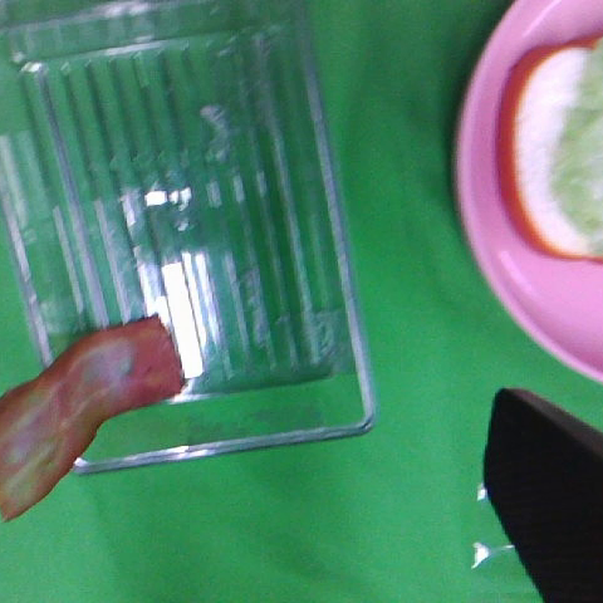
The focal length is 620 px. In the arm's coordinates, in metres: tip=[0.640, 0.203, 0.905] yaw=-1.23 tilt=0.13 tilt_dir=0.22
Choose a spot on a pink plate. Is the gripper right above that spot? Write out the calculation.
Pink plate: pixel (582, 310)
Where the gripper would land: (225, 254)
Offset right in the picture ≈ 0.165 m
Offset up in the picture ≈ -0.021 m
Picture right, in the arm's axes = (cos(yaw), sin(yaw)) = (cos(-1.23), sin(-1.23)) = (0.334, -0.942)
Picture up, in the arm's axes = (-sin(yaw), cos(yaw)) = (0.942, 0.334)
Move = offset right × picture right + offset up × picture up = 0.165 × (0.334, -0.942) + (-0.021) × (0.942, 0.334) = (0.035, -0.162) m
Goal = tip + move = (0.640, 0.203) + (0.035, -0.162) = (0.675, 0.041) m
Length of the move = √(0.035² + (-0.162)²) = 0.166 m
Lined up (within 0.02 m)? 0.166 ≥ 0.02, so no
